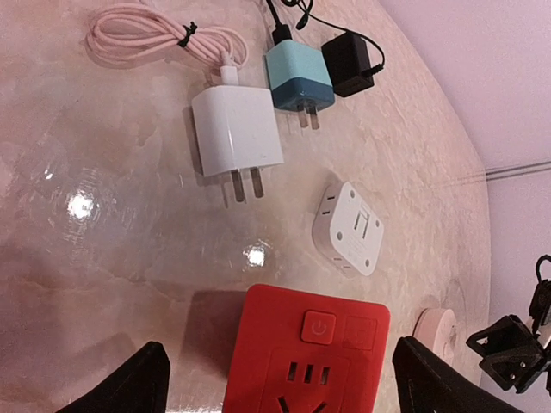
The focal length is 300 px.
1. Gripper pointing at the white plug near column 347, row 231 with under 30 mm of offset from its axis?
no
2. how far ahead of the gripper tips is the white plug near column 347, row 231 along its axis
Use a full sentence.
Along where the gripper points, the separation between its tips and the white plug near column 347, row 231 is 117 mm.
